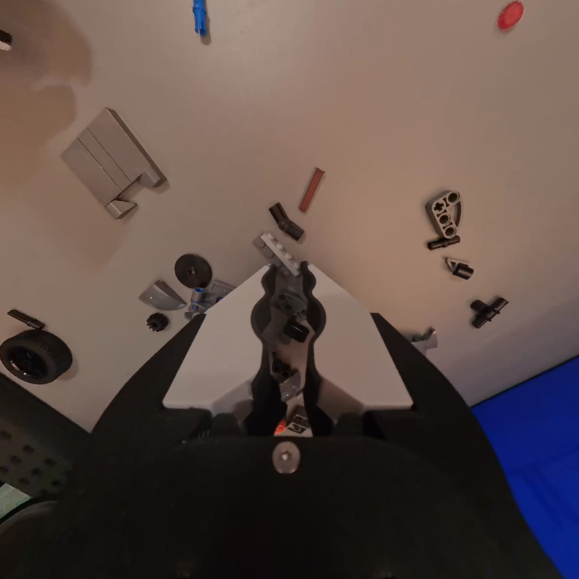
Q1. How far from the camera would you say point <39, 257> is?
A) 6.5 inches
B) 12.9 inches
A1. A

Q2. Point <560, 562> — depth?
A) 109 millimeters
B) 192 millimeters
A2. A

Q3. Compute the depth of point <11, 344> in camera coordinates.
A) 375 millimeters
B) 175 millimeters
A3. B

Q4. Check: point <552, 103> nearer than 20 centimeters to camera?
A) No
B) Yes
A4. B

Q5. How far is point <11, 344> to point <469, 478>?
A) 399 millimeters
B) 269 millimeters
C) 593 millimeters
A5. B

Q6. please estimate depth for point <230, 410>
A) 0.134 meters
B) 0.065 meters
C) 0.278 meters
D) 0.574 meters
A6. B

